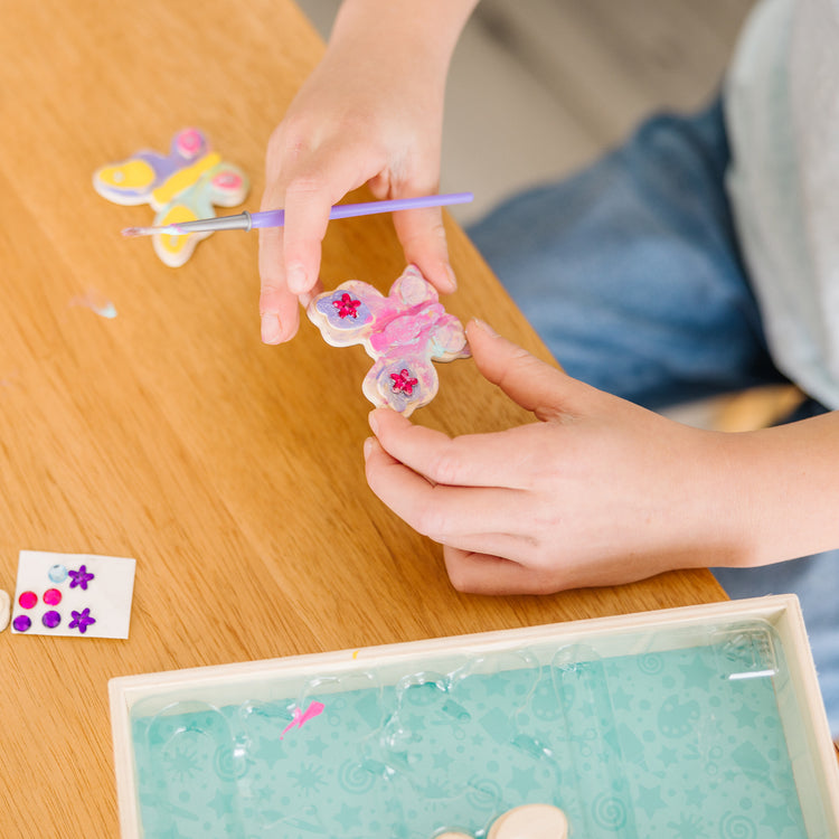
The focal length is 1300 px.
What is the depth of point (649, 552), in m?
0.463
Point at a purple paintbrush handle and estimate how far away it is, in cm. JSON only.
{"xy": [365, 208], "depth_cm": 49.5}
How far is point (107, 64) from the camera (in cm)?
54.5
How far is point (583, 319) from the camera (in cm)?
61.0
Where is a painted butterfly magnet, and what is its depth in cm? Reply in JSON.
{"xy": [393, 336], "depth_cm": 48.7}
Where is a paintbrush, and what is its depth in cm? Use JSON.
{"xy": [280, 216], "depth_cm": 48.7}
